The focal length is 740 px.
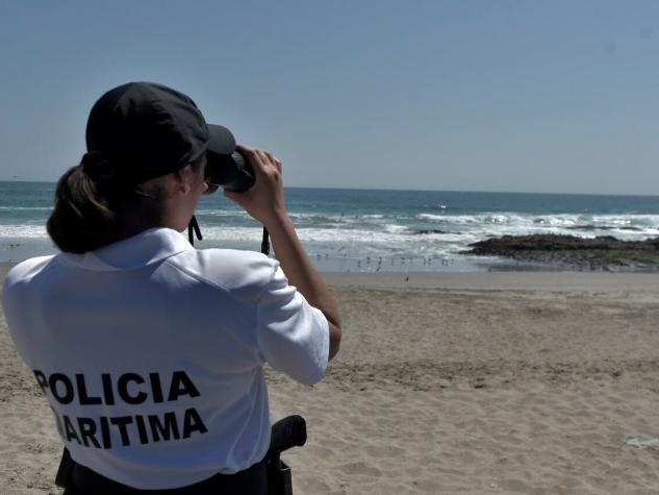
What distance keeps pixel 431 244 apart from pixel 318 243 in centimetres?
482

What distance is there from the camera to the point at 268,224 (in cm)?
147

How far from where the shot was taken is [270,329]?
48.6 inches

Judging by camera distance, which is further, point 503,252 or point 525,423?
point 503,252

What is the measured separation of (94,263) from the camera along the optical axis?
48.0 inches

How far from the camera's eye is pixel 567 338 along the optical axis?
32.9 feet

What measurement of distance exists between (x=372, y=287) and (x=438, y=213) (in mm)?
46143

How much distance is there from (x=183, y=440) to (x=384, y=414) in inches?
204

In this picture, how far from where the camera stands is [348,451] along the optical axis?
5.34 m

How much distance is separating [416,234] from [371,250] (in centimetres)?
954

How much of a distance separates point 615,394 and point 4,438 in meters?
5.36

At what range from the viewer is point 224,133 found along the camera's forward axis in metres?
1.40

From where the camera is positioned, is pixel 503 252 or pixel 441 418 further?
pixel 503 252

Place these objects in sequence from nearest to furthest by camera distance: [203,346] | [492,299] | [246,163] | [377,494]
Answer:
[203,346]
[246,163]
[377,494]
[492,299]

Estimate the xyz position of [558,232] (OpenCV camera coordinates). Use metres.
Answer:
(12.98, -0.83, 41.77)

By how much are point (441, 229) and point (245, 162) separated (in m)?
39.0

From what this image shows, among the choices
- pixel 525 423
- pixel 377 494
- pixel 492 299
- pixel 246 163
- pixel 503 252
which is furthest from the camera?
pixel 503 252

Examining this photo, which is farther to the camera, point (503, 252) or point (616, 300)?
point (503, 252)

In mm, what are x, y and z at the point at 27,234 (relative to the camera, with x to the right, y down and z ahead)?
(-11391, -471, 27820)

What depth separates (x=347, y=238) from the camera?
31062 millimetres

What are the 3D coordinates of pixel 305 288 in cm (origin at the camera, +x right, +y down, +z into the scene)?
(-5, 8, 143)

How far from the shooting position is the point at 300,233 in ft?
107

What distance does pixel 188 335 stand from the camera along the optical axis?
122 centimetres
